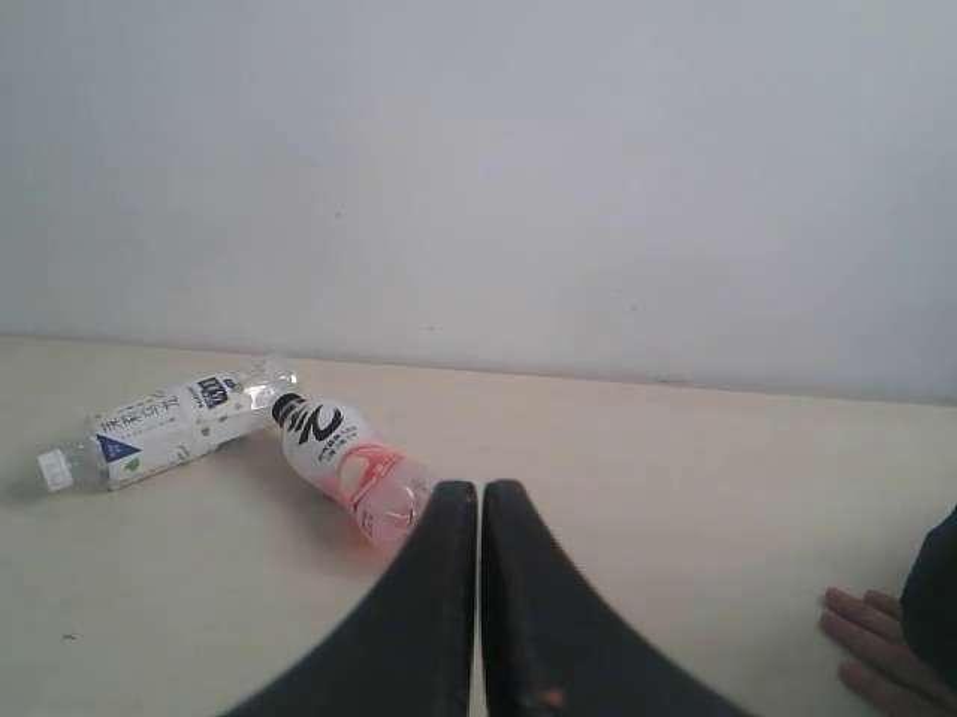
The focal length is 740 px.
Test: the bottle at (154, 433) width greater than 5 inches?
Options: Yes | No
No
